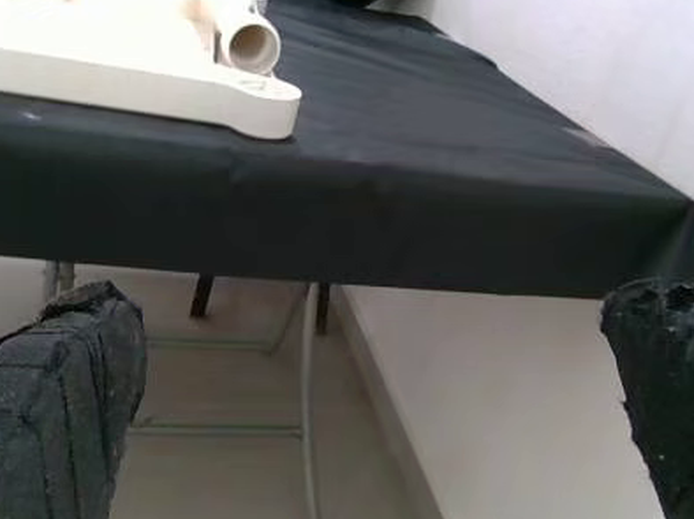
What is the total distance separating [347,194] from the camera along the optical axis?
1.866ft

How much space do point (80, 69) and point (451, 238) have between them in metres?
0.328

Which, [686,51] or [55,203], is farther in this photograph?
[686,51]

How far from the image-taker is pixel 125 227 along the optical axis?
0.535 m

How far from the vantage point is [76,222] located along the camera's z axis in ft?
1.721

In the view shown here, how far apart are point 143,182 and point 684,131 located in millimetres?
525

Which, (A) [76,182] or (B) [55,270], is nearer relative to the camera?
(A) [76,182]

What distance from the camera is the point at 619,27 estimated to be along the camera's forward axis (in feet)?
2.675

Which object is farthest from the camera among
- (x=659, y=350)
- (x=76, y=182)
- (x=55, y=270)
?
(x=55, y=270)

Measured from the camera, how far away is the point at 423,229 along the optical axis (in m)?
0.598

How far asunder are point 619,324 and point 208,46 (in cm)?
73.7

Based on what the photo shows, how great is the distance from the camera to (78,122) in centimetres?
51.9

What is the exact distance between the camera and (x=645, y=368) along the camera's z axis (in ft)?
0.310

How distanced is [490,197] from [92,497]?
0.544 meters

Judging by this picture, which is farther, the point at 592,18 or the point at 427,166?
the point at 592,18

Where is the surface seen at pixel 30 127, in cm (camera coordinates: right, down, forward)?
(-22.5, -9.4, 49.7)

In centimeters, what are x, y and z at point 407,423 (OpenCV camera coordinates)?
(10.5, 28.4, 126.1)

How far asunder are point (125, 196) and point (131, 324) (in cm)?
45.1

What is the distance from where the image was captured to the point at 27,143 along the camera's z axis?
494 mm

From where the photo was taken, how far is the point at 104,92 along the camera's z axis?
0.550 m

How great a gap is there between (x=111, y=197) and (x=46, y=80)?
0.363ft

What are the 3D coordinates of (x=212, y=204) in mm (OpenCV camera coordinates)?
(-103, -42, 545)

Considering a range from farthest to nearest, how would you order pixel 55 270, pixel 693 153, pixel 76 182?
pixel 55 270 > pixel 693 153 > pixel 76 182
